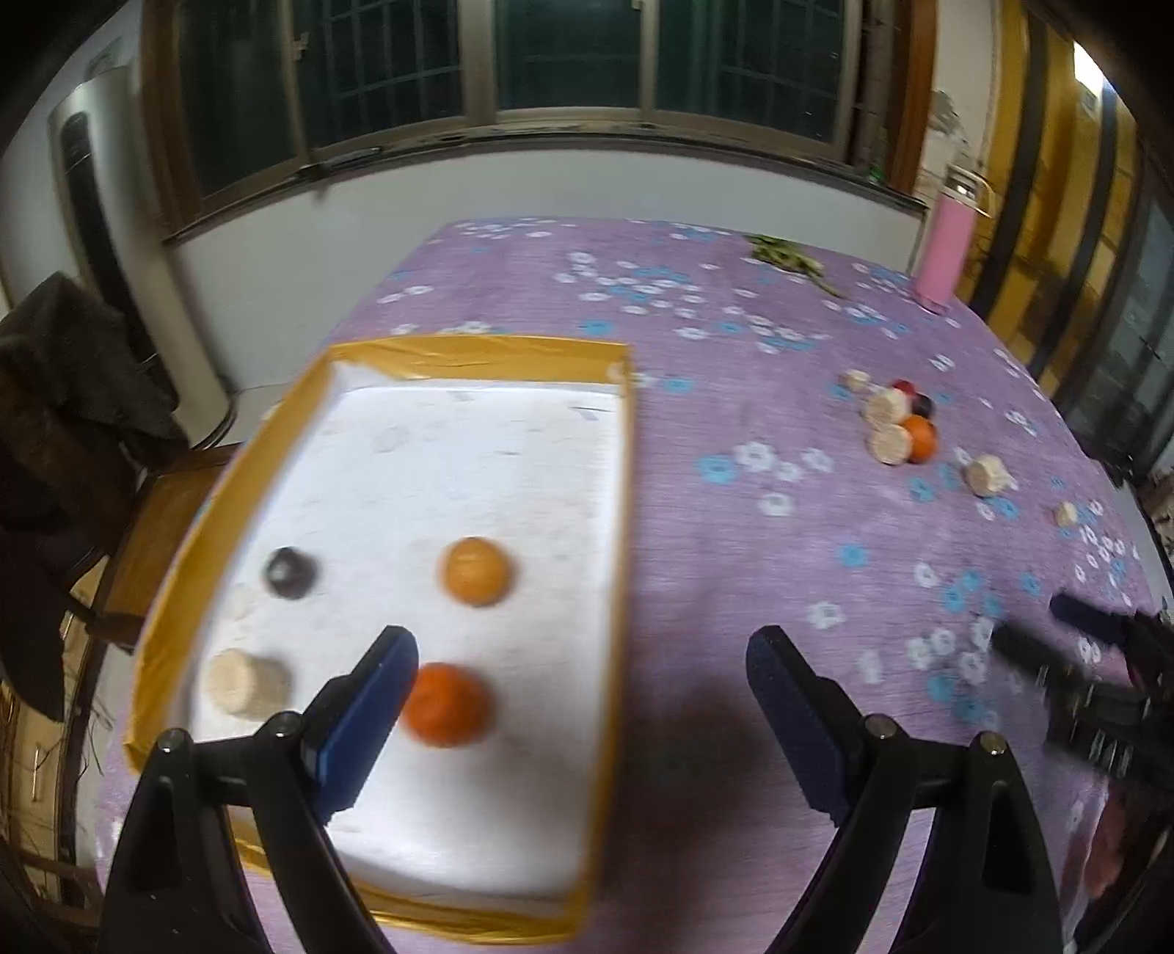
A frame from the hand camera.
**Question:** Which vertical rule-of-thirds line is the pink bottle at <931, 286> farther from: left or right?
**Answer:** left

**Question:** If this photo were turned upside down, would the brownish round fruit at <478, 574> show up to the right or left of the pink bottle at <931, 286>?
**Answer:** right

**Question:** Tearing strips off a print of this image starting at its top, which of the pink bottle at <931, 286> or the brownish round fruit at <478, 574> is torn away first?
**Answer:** the pink bottle

